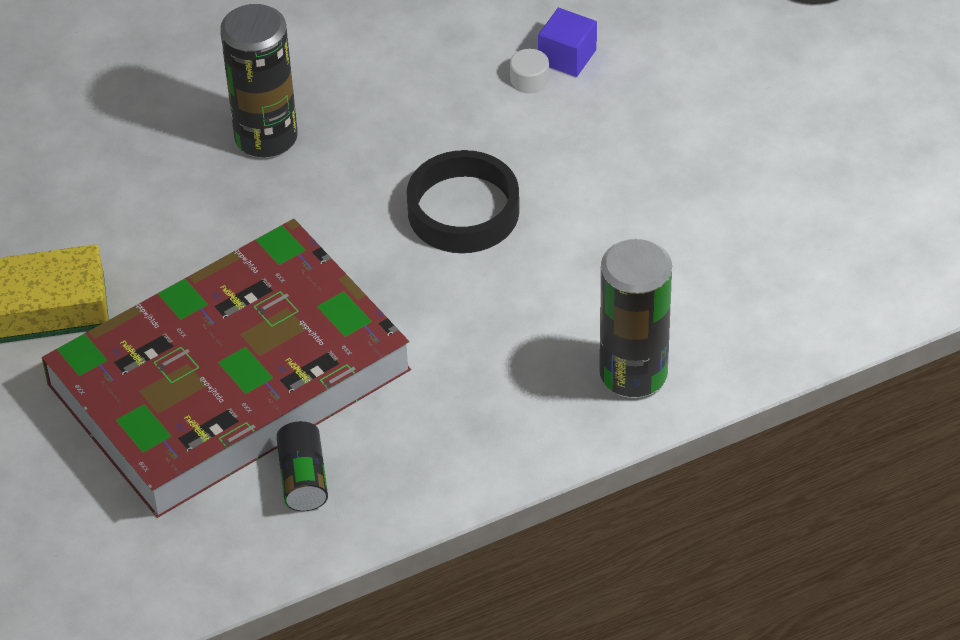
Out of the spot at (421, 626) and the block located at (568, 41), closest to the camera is the block located at (568, 41).
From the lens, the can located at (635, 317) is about 2.16 m away.
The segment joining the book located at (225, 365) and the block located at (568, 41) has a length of 0.44 m.
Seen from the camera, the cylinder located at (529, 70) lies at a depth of 2.43 m.
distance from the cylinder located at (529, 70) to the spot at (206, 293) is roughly 0.36 m
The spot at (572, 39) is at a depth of 2.43 m.
